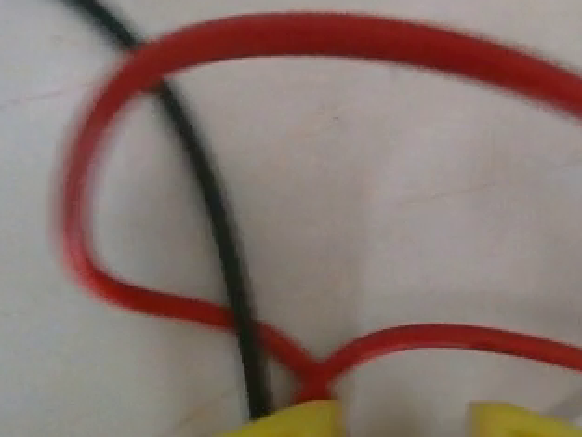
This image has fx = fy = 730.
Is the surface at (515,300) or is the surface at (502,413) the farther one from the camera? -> The surface at (515,300) is further.
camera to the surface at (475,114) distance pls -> The surface at (475,114) sits about 10.6 cm away.
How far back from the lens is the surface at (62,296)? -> Depth: 9.7 cm.
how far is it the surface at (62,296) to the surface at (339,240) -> My estimate is 3.6 cm.
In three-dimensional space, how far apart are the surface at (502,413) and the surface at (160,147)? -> Best guess: 5.5 cm.
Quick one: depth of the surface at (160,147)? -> That's 9.9 cm.
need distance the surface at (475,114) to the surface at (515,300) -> 2.8 cm or so.
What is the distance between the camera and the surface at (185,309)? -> 9.7 cm, roughly.
